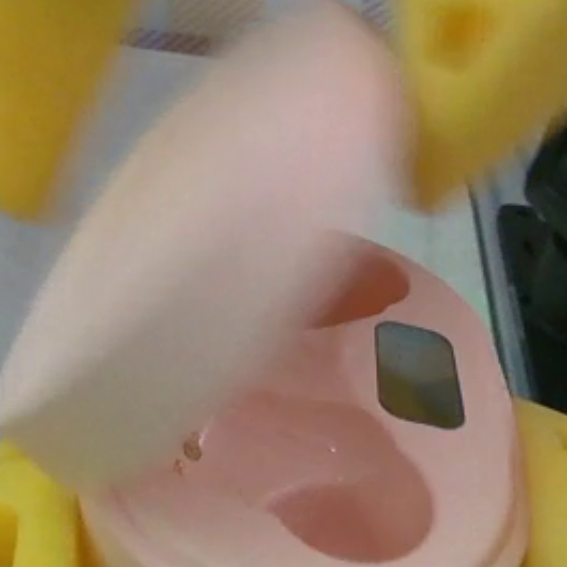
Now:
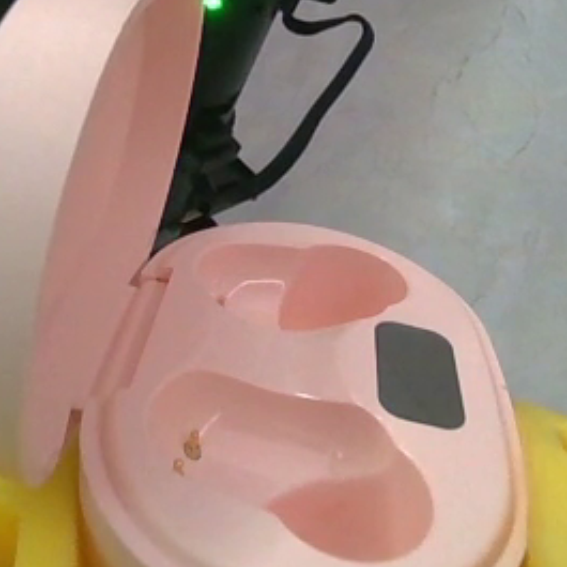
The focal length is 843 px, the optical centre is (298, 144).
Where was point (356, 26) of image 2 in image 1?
hidden
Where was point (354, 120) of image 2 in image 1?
hidden
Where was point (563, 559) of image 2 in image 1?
on the gripper
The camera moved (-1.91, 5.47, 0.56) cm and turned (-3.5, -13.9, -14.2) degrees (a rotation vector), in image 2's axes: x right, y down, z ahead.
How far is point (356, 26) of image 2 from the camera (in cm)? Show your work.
In image 1: hidden, so can't triangulate
Estimated depth ≈ 59.6 cm
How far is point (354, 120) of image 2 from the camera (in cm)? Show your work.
In image 1: hidden, so can't triangulate
Estimated depth ≈ 52.3 cm
